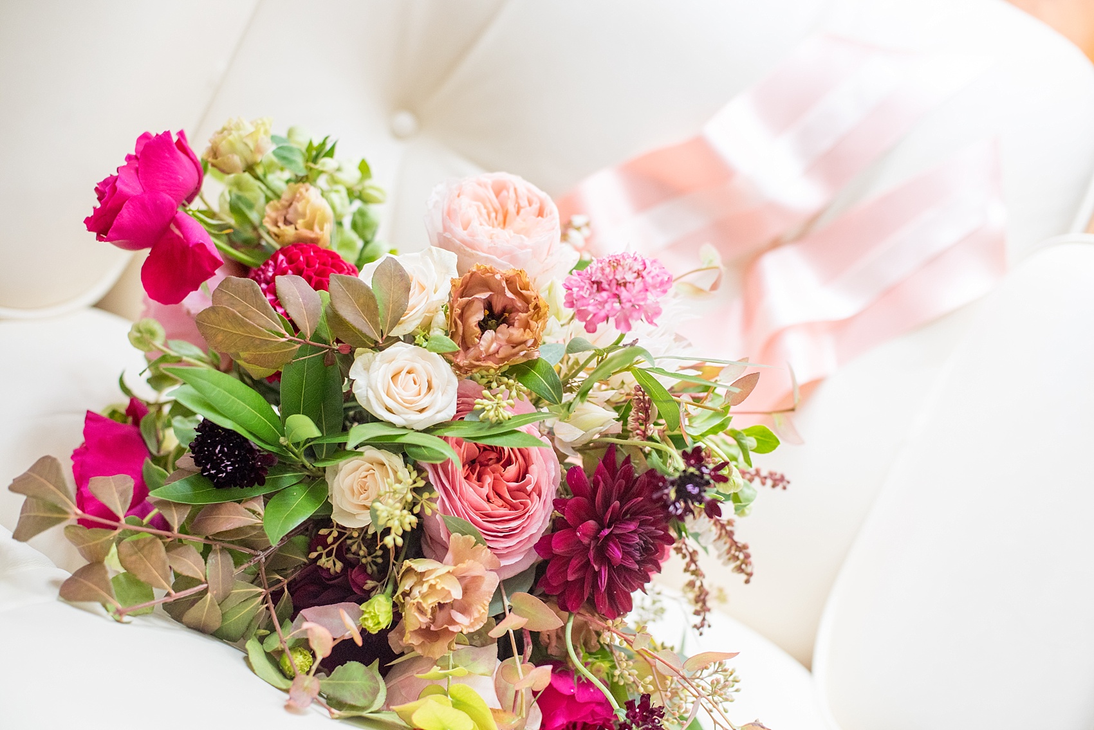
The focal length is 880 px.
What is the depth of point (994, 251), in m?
0.696
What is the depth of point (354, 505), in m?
0.412
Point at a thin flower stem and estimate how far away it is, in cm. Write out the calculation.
Pixel: (162, 532)
Endpoints: (74, 515), (256, 552)
Apparent size = sqrt((256 - 74)^2 + (552 - 515)^2) = 186 px
Real size: about 8.5 cm
Distance from the camera = focal length * real size / apparent size = 880 * 8.5 / 186 = 40.2 cm
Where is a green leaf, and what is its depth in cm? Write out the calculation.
Pixel: (229, 494)
Endpoints: (149, 495), (303, 476)
Apparent size = sqrt((303 - 149)^2 + (495 - 476)^2) = 155 px
Real size: about 7.4 cm
Distance from the camera = focal length * real size / apparent size = 880 * 7.4 / 155 = 42.0 cm
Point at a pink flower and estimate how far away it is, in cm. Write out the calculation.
Pixel: (495, 494)
Endpoints: (473, 383), (510, 575)
Apparent size = sqrt((510 - 473)^2 + (575 - 383)^2) = 196 px
Real size: about 9.5 cm
Distance from the camera = focal length * real size / apparent size = 880 * 9.5 / 196 = 42.7 cm
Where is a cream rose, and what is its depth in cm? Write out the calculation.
Pixel: (500, 226)
Endpoints: (430, 199), (576, 256)
Apparent size = sqrt((576 - 430)^2 + (256 - 199)^2) = 157 px
Real size: about 8.5 cm
Distance from the camera = focal length * real size / apparent size = 880 * 8.5 / 157 = 47.6 cm
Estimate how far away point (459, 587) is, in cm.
40.4
